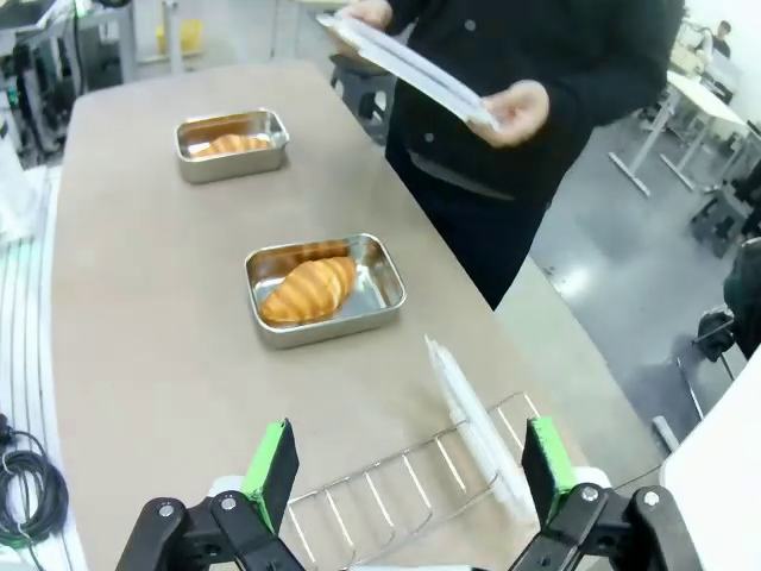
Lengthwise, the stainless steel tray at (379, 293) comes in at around 7.6 in.
